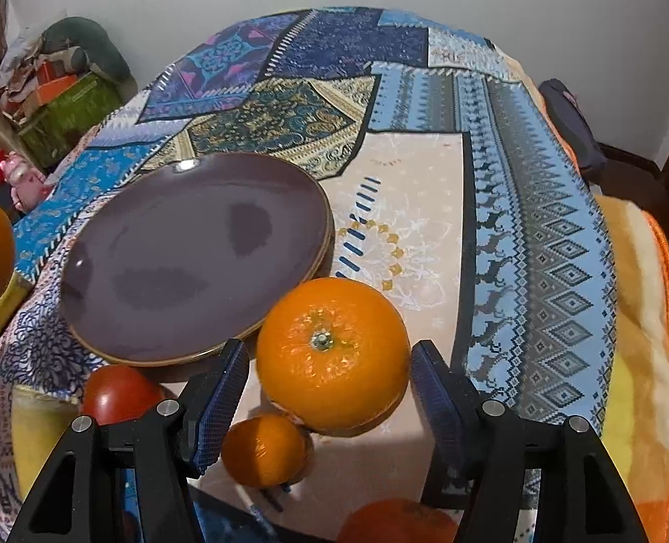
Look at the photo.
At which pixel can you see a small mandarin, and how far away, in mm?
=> <265, 451>, 98 millimeters
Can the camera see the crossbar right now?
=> nope
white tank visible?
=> nope
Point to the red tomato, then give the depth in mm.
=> <120, 392>, 102 millimeters
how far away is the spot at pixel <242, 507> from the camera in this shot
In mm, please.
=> Roughly 101 millimeters from the viewpoint.
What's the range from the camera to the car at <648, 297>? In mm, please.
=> I don't see any car in this image.
